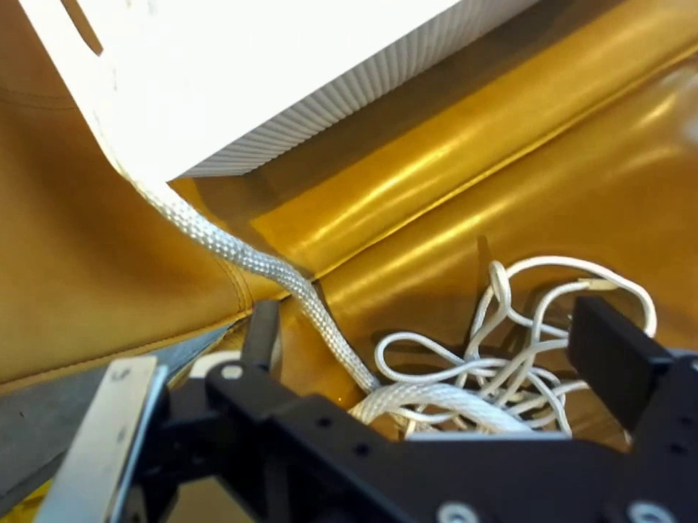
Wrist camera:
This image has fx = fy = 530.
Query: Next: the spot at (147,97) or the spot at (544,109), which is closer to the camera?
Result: The spot at (147,97)
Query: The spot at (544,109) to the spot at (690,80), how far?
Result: 10.2 centimetres
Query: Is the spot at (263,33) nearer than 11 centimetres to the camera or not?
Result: No
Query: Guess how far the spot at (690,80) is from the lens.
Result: 39.0 centimetres
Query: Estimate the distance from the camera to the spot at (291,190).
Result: 42.5 centimetres
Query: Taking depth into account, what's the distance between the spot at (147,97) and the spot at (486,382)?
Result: 31.5 centimetres
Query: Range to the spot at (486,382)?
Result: 42.2 centimetres
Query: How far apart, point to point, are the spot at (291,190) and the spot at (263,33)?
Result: 16.2 centimetres
